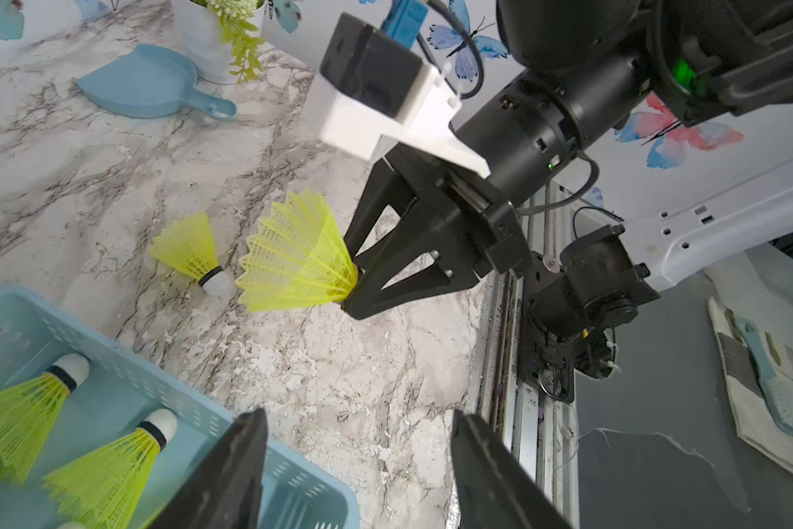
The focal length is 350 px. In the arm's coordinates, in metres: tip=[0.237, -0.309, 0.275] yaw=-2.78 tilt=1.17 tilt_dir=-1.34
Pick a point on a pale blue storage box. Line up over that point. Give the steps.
Pale blue storage box: at (3, 337)
Spot straight below the gripper: (267, 500)
Offset right in the image ≈ -0.206 m
Offset up in the image ≈ 0.085 m
Image right, in the arm's axes = (cos(yaw), sin(yaw)) = (cos(-2.78), sin(-2.78)) = (-0.935, -0.354)
Image up, in the arm's axes = (-sin(yaw), cos(yaw)) = (0.354, -0.935)
Move = offset right × image right + offset up × image up = -0.206 × (-0.935, -0.354) + 0.085 × (0.354, -0.935) = (0.223, -0.007) m
Target = tip + move = (0.237, -0.309) + (0.223, -0.007) = (0.460, -0.316) m
Distance to move = √(0.223² + (-0.007)²) = 0.223 m
Lined up already (within 0.02 m)? 0.223 ≥ 0.02, so no
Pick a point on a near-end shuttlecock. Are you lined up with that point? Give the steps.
Near-end shuttlecock: at (0, 429)
Spot straight below the gripper: (267, 500)
Offset right in the image ≈ -0.183 m
Offset up in the image ≈ 0.031 m
Image right, in the arm's axes = (cos(yaw), sin(yaw)) = (cos(-2.78), sin(-2.78)) = (-0.935, -0.354)
Image up, in the arm's axes = (-sin(yaw), cos(yaw)) = (0.354, -0.935)
Move = offset right × image right + offset up × image up = -0.183 × (-0.935, -0.354) + 0.031 × (0.354, -0.935) = (0.182, 0.036) m
Target = tip + move = (0.237, -0.309) + (0.182, 0.036) = (0.419, -0.273) m
Distance to move = √(0.182² + 0.036²) = 0.186 m
Lined up (within 0.02 m)? 0.186 ≥ 0.02, so no
